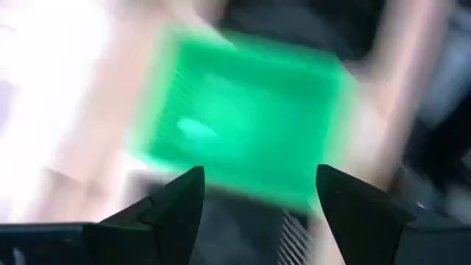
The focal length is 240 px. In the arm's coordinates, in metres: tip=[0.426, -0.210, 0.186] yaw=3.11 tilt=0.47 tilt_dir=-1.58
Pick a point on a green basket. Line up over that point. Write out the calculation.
Green basket: at (243, 118)
Going straight down, the gripper lands at: (248, 168)
Gap right in the picture ≈ -0.006 m
Gap up in the picture ≈ 0.055 m
Picture right, in the arm's axes = (cos(yaw), sin(yaw)) = (cos(3.11), sin(3.11)) = (-1.000, 0.032)
Picture up, in the arm's axes = (-sin(yaw), cos(yaw)) = (-0.032, -1.000)
Move = gap right × picture right + gap up × picture up = -0.006 × (-1.000, 0.032) + 0.055 × (-0.032, -1.000) = (0.004, -0.055) m
Goal = tip + move = (0.426, -0.210) + (0.004, -0.055) = (0.430, -0.265) m
Length of the move = √(0.004² + (-0.055)²) = 0.055 m
Lined up to begin with (within 0.02 m)? 0.055 ≥ 0.02, so no
